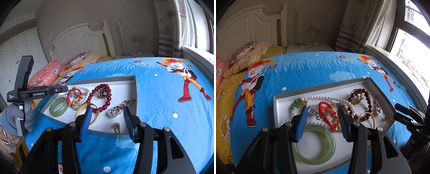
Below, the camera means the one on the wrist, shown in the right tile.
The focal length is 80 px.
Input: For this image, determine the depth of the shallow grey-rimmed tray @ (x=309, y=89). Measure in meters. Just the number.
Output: 0.189
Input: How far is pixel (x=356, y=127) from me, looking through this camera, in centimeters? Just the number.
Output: 7.0
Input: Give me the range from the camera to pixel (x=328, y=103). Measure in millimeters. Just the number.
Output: 193
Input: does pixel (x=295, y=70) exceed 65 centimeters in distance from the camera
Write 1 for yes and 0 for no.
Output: 0
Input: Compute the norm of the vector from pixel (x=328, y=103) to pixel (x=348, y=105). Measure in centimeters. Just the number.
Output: 4.7
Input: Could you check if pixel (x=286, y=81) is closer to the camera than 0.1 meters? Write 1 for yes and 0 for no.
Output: 0
